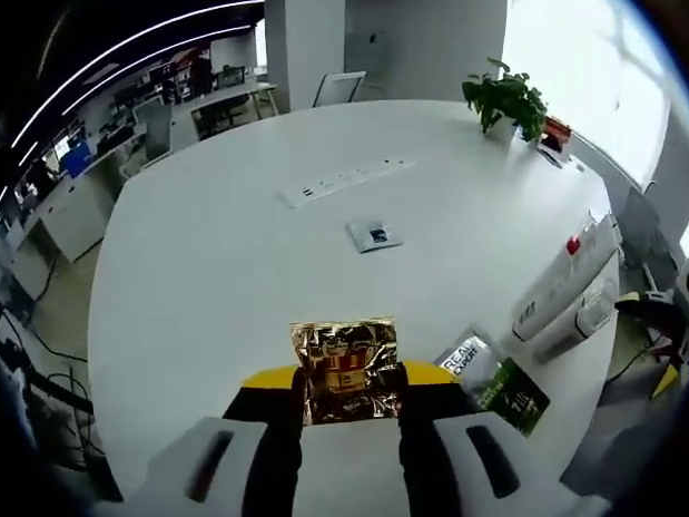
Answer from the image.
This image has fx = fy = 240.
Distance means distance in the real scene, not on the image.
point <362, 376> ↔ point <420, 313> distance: 159 mm
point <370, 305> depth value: 261 mm
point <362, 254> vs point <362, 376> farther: point <362, 254>
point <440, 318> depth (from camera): 248 mm
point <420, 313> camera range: 253 mm
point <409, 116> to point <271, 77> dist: 2417 mm
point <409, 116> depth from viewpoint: 774 mm
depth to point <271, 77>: 2129 mm
